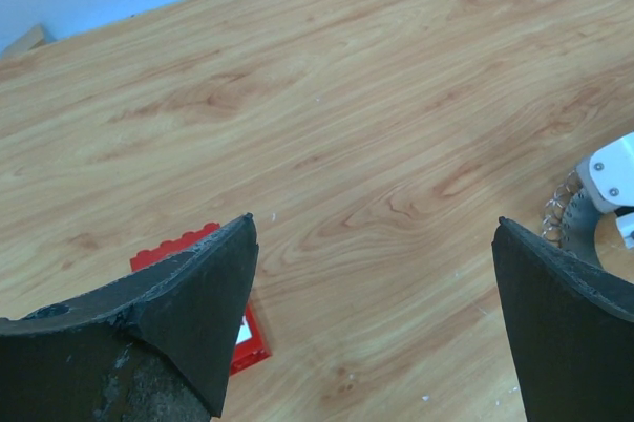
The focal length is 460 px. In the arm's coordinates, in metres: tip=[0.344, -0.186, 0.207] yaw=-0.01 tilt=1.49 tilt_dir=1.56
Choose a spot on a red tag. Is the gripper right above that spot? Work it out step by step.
Red tag: at (252, 351)
Going straight down, the gripper lands at: (376, 359)
Gap right in the image ≈ -0.077 m
Gap up in the image ≈ -0.002 m
Image right, in the arm's axes = (cos(yaw), sin(yaw)) = (cos(-0.01), sin(-0.01)) = (1.000, -0.010)
Image up, in the arm's axes = (-sin(yaw), cos(yaw)) = (0.010, 1.000)
Move = gap right × image right + gap up × image up = -0.077 × (1.000, -0.010) + (-0.002) × (0.010, 1.000) = (-0.077, -0.001) m
New position = tip + move = (0.344, -0.186) + (-0.077, -0.001) = (0.267, -0.187) m
Length of the move = √((-0.077)² + (-0.001)²) = 0.077 m
Lined up (within 0.02 m)? 0.077 ≥ 0.02, so no
